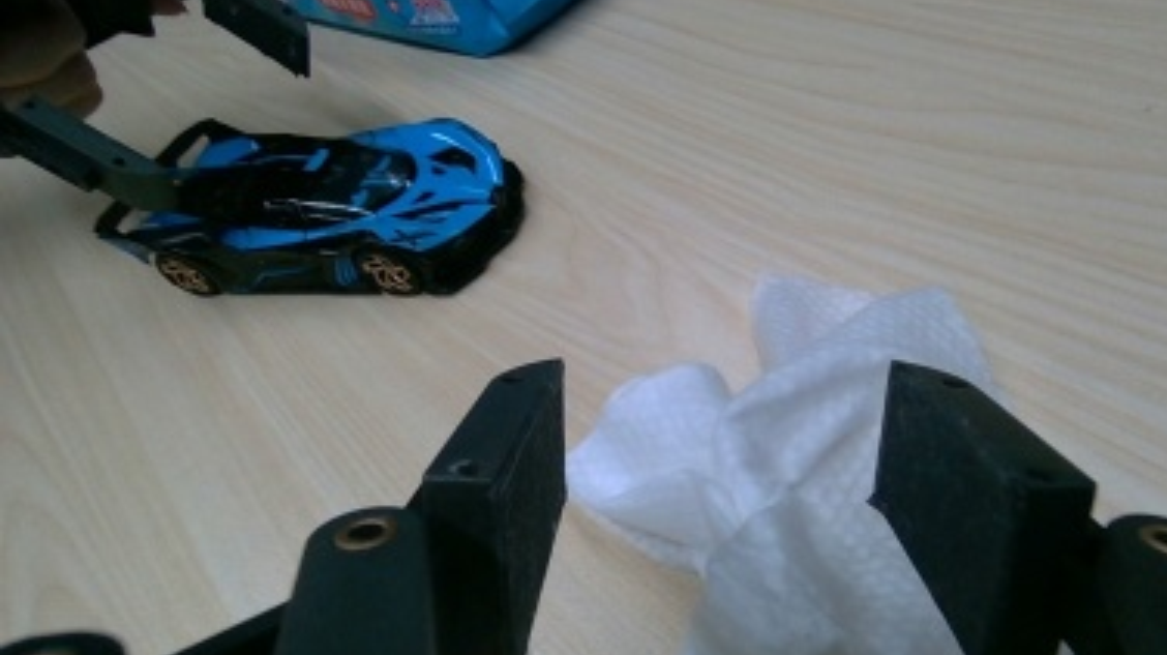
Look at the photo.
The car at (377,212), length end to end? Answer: 147 millimeters.
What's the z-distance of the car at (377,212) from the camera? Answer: 223 millimeters.
